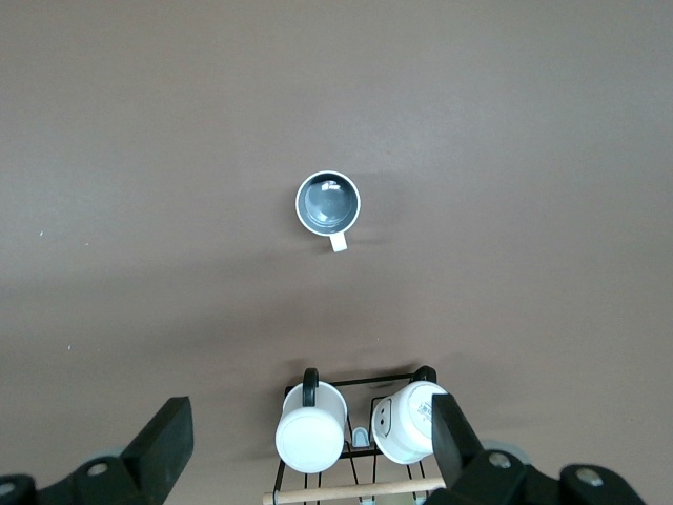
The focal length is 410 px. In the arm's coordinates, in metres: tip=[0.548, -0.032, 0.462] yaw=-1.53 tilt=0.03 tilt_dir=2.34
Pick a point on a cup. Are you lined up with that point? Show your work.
Cup: at (328, 197)
Spot straight below the gripper: (336, 251)
Gap right in the image ≈ -0.009 m
Gap up in the image ≈ 0.082 m
Image right, in the arm's axes = (cos(yaw), sin(yaw)) = (cos(-1.53), sin(-1.53)) = (0.041, -0.999)
Image up, in the arm's axes = (-sin(yaw), cos(yaw)) = (0.999, 0.041)
Move = gap right * image right + gap up * image up = -0.009 * (0.041, -0.999) + 0.082 * (0.999, 0.041) = (0.082, 0.012) m
Goal = tip + move = (0.548, -0.032) + (0.082, 0.012) = (0.630, -0.020) m
Length of the move = sqrt(0.082^2 + 0.012^2) = 0.083 m
Lined up (within 0.02 m)? 0.083 >= 0.02, so no
